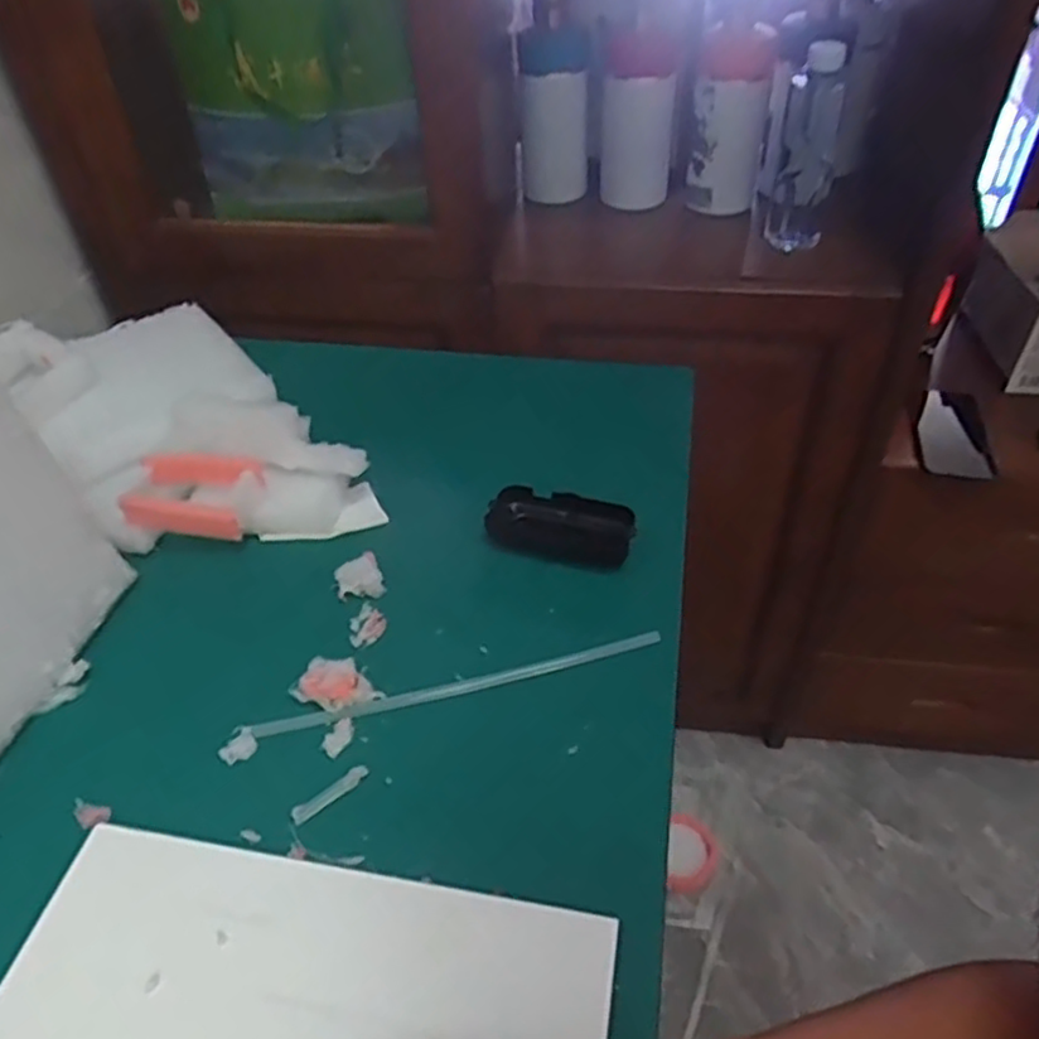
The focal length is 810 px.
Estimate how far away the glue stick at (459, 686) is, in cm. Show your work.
Opposite edges: (254, 736), (661, 639)
True size: about 27.4 cm
Size in pixels = sqrt((661 - 254)^2 + (736 - 639)^2) = 418 px
Distance = focal length * true size / size in pixels = 810 * 27.4 / 418 = 53.1 cm
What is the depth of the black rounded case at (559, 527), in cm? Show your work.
Opposite edges: (486, 511), (630, 544)
True size: about 11.4 cm
Size in pixels = sqrt((630 - 486)^2 + (544 - 511)^2) = 148 px
Distance = focal length * true size / size in pixels = 810 * 11.4 / 148 = 62.4 cm
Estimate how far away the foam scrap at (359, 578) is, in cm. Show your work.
Opposite edges: (334, 577), (383, 577)
True size: about 3.6 cm
Size in pixels = 383 - 334 = 49 px
Distance = focal length * true size / size in pixels = 810 * 3.6 / 49 = 59.5 cm
